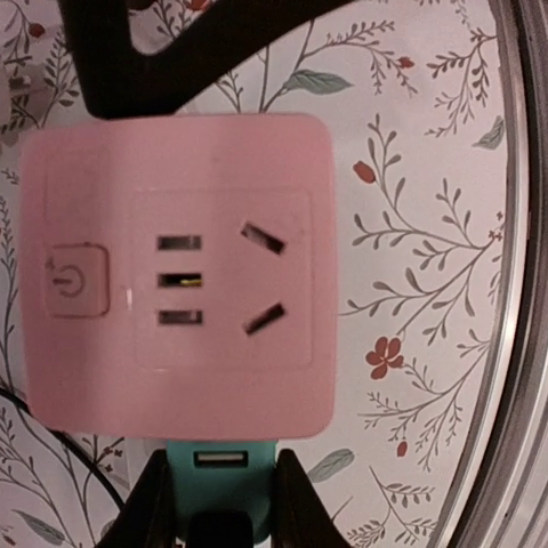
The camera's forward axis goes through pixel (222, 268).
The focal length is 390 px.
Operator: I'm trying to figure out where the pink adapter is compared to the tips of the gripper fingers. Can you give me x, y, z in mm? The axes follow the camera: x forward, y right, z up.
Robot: (-28, -8, 57)
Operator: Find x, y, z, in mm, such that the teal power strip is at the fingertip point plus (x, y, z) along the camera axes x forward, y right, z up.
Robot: (-11, -1, 4)
